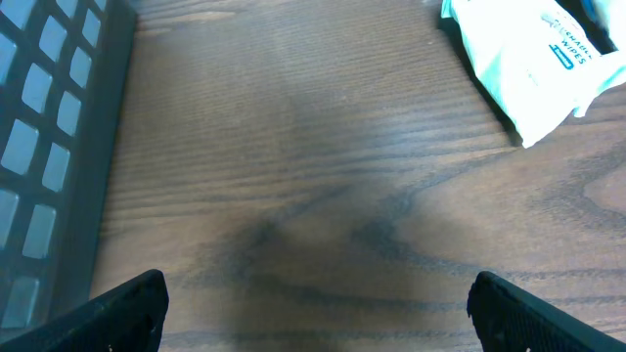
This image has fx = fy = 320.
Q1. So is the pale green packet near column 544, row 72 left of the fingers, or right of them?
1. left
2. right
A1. 2

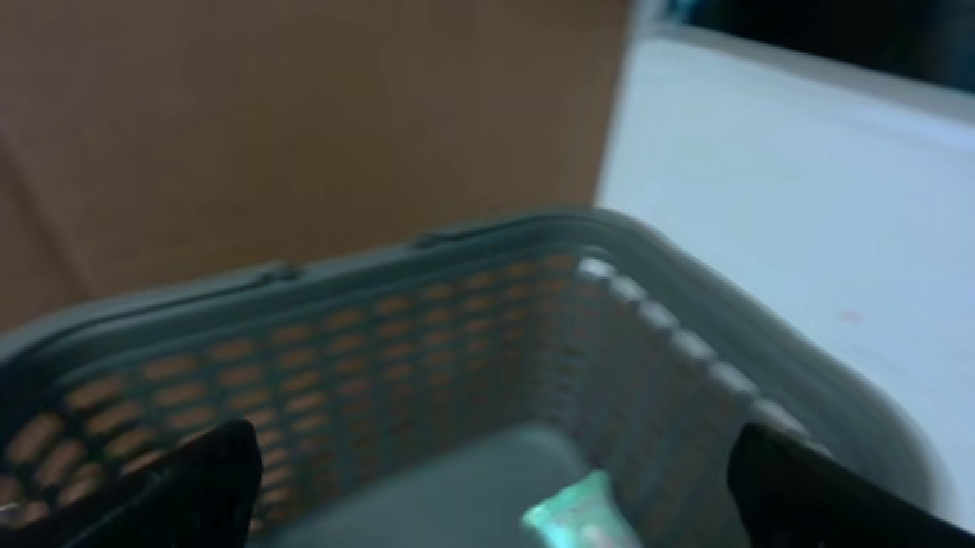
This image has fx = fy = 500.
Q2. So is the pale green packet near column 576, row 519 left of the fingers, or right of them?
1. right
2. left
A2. 1

